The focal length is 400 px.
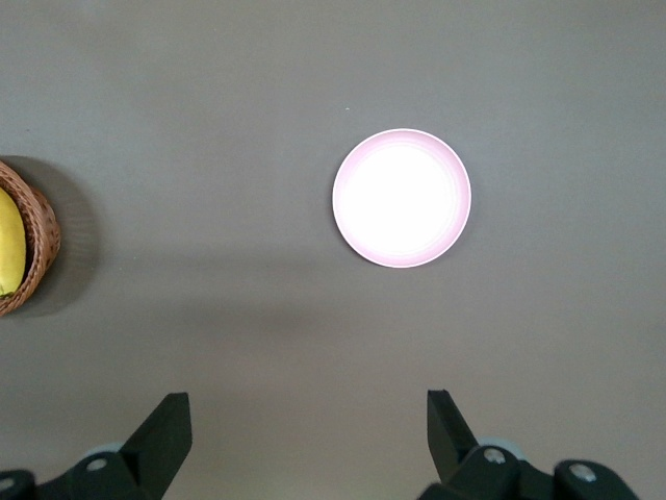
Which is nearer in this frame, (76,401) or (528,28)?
(528,28)

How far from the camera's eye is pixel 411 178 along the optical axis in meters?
0.582

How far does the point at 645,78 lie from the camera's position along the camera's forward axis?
56.2cm

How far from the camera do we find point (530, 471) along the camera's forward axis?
4.11 inches

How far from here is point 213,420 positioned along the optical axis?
65.0 cm

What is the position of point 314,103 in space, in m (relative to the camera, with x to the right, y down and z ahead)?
(-0.030, -0.214, 0.582)

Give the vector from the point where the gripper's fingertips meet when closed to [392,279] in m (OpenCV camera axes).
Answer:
(0.097, -0.017, 0.446)

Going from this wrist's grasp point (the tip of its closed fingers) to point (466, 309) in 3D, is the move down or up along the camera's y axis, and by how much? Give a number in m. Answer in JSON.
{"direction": "down", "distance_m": 0.029}

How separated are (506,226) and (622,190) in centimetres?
17.5

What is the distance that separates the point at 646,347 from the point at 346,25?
25.85 inches

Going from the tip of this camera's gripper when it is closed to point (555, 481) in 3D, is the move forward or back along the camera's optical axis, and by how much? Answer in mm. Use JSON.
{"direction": "back", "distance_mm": 66}

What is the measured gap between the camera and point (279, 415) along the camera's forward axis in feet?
2.116

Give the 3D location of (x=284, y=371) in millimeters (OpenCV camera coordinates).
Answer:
(-80, 189, 635)

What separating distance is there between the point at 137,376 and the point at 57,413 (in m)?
0.155

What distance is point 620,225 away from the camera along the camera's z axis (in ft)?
1.928

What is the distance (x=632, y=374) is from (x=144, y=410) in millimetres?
774

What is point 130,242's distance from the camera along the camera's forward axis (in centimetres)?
61.8

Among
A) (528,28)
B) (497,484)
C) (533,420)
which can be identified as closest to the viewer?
(497,484)

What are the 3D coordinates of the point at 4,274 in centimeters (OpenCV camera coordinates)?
(-45.6, 3.1, 55.0)

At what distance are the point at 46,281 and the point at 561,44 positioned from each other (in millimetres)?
849

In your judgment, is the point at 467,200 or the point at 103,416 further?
the point at 103,416

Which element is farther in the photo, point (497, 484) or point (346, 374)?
point (346, 374)

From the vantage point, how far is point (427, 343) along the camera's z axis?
0.620m

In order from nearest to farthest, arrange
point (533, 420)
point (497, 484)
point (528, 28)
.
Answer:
point (497, 484) → point (528, 28) → point (533, 420)

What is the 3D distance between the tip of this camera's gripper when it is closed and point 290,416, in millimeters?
526

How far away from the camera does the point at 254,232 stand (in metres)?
0.609

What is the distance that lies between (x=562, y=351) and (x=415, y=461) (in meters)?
0.290
